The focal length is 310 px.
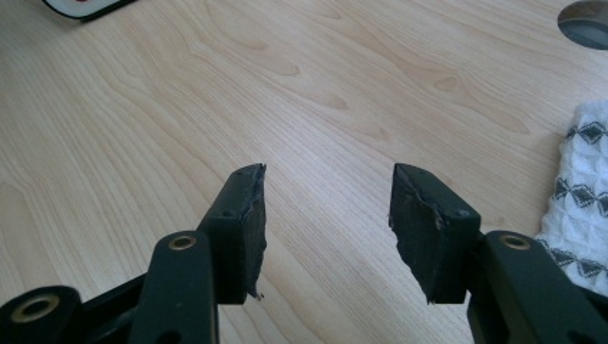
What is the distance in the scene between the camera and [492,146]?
0.604ft

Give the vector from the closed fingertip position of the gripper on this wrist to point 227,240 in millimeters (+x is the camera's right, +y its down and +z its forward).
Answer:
(-26, 9, -42)

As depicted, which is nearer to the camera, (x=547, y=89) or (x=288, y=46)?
(x=547, y=89)

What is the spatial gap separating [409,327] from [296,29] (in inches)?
9.01

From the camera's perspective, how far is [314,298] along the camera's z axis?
0.164 metres

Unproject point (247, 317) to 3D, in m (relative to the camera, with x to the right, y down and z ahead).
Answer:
(-0.030, 0.078, 0.165)

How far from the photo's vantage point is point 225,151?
0.215 m

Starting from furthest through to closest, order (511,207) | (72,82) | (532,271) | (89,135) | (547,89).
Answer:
1. (72,82)
2. (89,135)
3. (547,89)
4. (511,207)
5. (532,271)

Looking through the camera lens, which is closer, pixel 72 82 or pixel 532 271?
pixel 532 271

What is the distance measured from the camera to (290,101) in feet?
0.739

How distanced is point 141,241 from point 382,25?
0.234 metres

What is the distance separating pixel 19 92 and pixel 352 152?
310 mm

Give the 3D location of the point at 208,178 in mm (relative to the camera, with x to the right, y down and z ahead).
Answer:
(-63, 5, 208)

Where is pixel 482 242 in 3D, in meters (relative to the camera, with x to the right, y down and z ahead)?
(0.040, 0.016, 0.069)

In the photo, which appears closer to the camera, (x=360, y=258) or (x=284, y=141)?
(x=360, y=258)

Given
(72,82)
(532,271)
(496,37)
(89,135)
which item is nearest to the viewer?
(532,271)

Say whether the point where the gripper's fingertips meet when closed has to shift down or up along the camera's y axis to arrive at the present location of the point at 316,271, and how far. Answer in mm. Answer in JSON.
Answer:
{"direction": "down", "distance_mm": 48}

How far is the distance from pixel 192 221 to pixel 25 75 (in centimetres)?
25.1

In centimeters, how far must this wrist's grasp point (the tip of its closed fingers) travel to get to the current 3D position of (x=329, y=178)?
8.1

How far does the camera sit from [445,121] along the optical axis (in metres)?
0.197

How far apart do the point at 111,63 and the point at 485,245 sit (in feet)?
1.056

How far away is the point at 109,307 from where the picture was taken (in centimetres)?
6.1

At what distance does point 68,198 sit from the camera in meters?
0.221

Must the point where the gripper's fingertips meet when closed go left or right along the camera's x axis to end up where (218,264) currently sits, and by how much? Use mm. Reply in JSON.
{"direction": "left", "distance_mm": 28}

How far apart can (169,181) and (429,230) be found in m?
0.183

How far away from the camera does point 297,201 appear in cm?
19.0

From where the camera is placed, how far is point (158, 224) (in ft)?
0.653
